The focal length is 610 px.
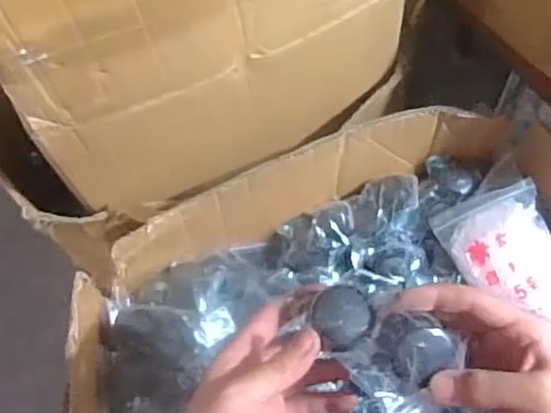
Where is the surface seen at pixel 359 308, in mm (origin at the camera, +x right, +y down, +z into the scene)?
(58, 70, 418)

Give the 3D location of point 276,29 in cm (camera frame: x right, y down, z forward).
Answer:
(0.1, -17.9, 61.4)

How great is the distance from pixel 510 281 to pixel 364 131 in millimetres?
250

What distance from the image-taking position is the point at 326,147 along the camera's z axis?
2.372 ft

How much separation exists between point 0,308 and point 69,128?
37.26 inches

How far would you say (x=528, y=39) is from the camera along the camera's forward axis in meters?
0.700

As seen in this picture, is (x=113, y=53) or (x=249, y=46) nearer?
(x=113, y=53)

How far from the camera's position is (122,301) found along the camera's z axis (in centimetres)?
73.2

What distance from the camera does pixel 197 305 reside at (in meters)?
0.734

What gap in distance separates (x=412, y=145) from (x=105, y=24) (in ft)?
1.310

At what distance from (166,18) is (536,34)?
0.424 meters

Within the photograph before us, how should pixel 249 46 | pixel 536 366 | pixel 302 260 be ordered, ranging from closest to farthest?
pixel 536 366 → pixel 249 46 → pixel 302 260

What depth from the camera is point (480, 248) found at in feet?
2.398

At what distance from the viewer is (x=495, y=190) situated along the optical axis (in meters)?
0.761

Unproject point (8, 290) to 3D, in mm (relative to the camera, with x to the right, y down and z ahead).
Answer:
(-599, 188, 1421)

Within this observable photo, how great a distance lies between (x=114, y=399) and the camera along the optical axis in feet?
2.320

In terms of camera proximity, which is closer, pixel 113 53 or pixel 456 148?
pixel 113 53

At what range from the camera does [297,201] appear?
804 millimetres

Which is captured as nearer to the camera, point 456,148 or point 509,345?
point 509,345

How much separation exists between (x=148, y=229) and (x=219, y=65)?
0.637ft

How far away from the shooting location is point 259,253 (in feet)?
2.691

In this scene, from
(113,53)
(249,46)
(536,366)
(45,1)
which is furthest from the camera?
(249,46)

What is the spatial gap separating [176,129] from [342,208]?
11.34 inches
